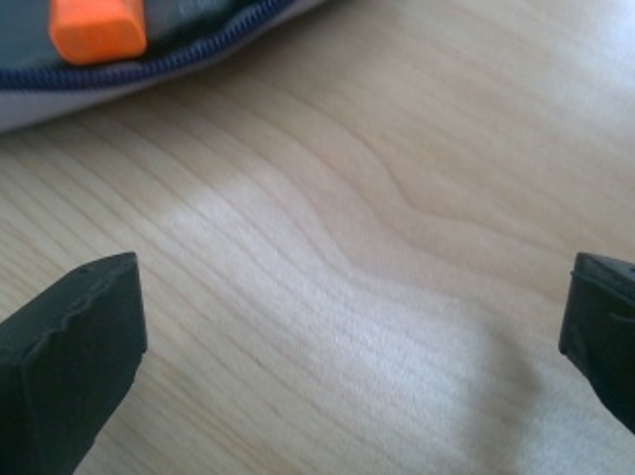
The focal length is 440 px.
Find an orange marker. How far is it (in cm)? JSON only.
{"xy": [98, 31], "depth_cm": 11.6}
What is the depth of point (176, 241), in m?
0.120
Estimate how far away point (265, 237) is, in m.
0.121
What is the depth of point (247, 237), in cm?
12.0
